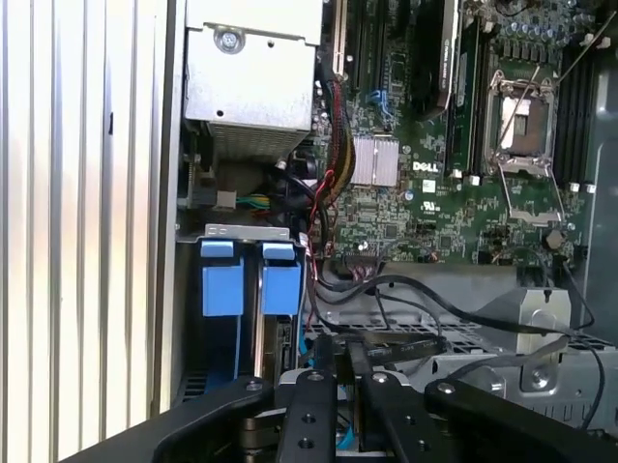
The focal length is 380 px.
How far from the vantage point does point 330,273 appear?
35.8cm

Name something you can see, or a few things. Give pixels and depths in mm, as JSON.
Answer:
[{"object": "power supply", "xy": [255, 77], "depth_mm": 190}]

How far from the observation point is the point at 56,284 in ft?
1.053

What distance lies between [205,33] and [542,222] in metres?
0.339

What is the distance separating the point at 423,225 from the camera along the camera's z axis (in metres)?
0.365

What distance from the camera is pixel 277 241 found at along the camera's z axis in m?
0.206

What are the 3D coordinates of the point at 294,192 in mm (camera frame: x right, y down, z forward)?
(-11, -30, 297)

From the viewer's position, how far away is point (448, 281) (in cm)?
39.6

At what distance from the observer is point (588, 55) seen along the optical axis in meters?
0.392

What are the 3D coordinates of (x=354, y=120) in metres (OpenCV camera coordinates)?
(0.041, -0.101, 0.349)

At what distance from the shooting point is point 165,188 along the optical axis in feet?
0.593

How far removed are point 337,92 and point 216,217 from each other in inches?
4.90

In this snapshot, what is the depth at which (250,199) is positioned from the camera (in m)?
0.270

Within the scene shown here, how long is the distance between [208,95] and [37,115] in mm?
218

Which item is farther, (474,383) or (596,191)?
(596,191)

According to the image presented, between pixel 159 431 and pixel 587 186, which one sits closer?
pixel 159 431

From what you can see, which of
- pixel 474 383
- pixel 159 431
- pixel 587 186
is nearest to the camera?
pixel 159 431

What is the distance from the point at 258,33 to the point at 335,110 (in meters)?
0.098
